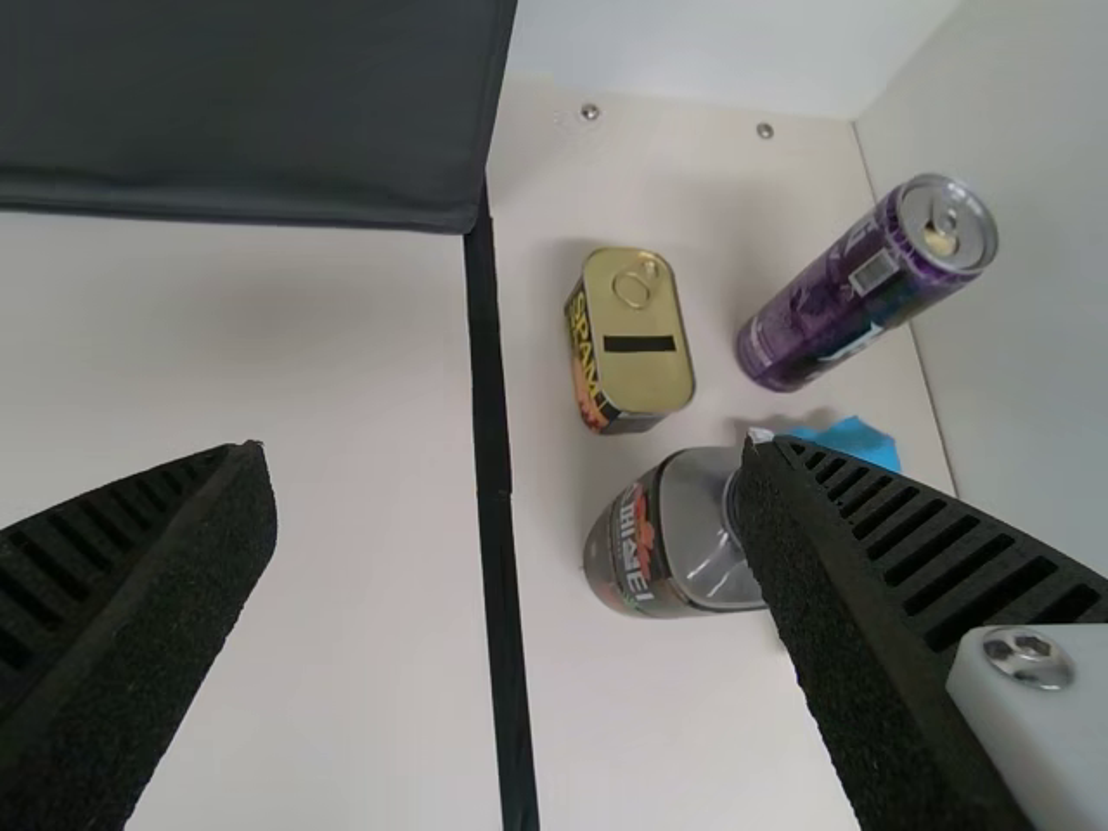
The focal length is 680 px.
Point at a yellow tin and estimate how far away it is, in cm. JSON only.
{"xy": [632, 364], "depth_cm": 37.2}
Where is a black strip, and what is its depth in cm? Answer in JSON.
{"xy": [490, 405], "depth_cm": 39.4}
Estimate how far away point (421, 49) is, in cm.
30.7
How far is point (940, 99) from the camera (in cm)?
46.7
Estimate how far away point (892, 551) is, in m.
0.083
